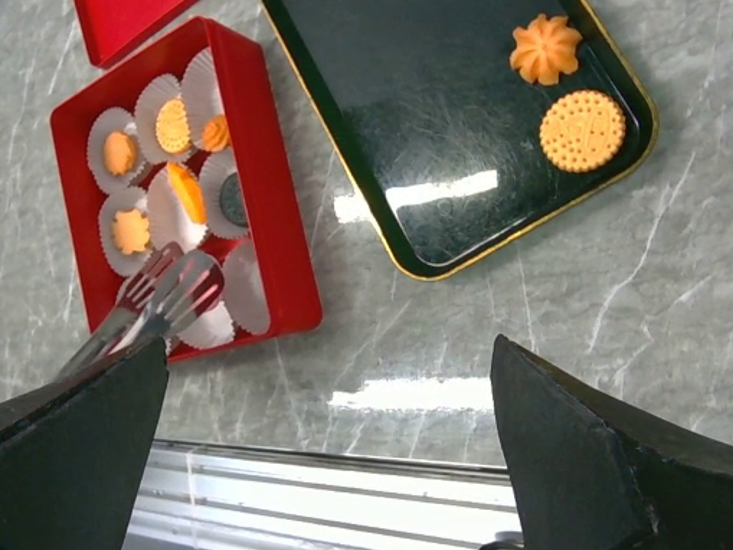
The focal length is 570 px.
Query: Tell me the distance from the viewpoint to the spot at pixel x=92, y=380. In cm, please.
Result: 10.6
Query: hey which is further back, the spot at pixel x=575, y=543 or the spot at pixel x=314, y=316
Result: spot at pixel x=314, y=316
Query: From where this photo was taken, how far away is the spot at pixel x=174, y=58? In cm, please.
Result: 46.6
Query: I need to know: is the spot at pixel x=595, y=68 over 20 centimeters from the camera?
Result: Yes.
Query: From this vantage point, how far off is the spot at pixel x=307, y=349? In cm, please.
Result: 45.5
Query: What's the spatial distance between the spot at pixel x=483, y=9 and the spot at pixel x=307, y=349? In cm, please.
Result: 27.9
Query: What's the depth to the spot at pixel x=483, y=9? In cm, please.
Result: 38.1
